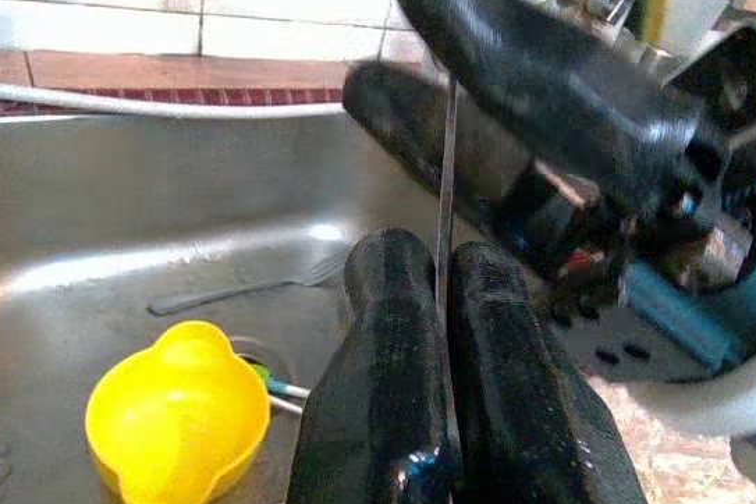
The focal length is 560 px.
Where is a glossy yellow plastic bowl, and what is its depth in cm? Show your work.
Location: (177, 415)
Opposite edges: (122, 362), (226, 489)
Size in pixels = √((226 - 122)² + (489 - 362)²) = 164 px
Physical size ≈ 10.5 cm
Distance = focal length · physical size / size in pixels = 560 · 10.5 / 164 = 35.9 cm
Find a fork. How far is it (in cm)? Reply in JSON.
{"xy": [171, 304], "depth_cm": 46.6}
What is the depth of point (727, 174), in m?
0.107
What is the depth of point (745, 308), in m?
0.108
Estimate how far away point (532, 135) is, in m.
0.105
